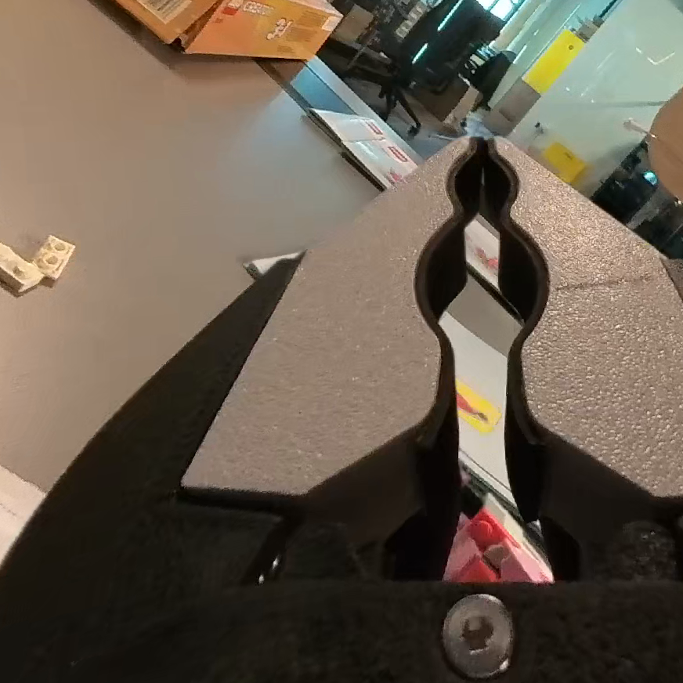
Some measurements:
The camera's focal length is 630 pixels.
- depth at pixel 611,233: 93 mm
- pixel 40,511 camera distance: 77 mm
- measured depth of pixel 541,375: 77 mm
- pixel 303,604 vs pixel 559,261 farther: pixel 559,261
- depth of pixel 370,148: 523 mm
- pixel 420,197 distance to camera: 107 mm
